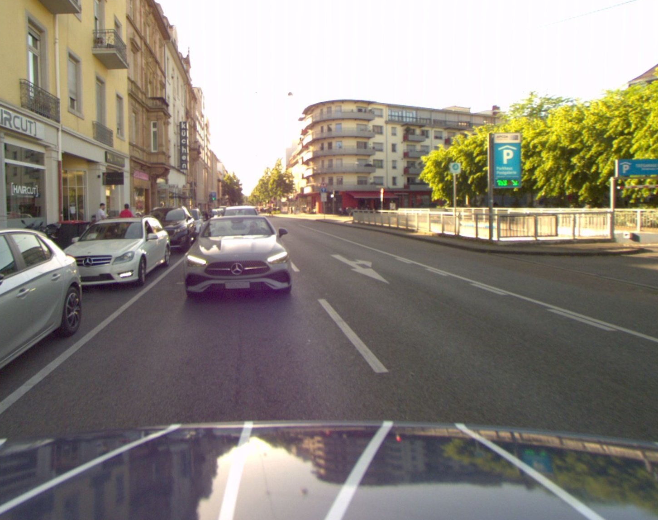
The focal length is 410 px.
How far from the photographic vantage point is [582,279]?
35.2ft

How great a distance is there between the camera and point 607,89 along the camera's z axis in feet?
149

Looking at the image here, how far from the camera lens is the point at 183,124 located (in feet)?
123

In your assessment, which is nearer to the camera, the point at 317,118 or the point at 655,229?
the point at 655,229

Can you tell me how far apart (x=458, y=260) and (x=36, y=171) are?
13.4 meters

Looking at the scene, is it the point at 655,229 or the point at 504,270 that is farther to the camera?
the point at 655,229

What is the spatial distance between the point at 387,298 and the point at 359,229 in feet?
65.3

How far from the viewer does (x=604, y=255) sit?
13.5 metres

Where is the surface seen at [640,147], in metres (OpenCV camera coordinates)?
(14.40, -5.52, 22.48)

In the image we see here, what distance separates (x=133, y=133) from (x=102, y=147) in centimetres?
593

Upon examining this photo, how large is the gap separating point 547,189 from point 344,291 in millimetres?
26381

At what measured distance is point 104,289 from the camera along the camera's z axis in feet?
23.8

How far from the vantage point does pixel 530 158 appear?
102 feet

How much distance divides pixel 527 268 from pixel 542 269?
0.36 meters

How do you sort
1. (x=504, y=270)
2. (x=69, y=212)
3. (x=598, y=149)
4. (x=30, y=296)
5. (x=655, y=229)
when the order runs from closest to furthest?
(x=30, y=296), (x=504, y=270), (x=69, y=212), (x=655, y=229), (x=598, y=149)

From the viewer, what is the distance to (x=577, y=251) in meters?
14.3

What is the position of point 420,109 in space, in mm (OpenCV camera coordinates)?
(15142, -26291, 73660)

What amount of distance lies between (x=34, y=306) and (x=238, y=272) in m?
3.10

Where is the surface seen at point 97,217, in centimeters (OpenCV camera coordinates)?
(-936, -163, 1503)

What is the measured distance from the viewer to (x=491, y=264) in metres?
12.5

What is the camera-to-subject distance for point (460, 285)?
29.7ft

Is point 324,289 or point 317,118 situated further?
point 317,118

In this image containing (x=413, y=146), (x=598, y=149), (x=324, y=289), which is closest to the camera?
(x=324, y=289)
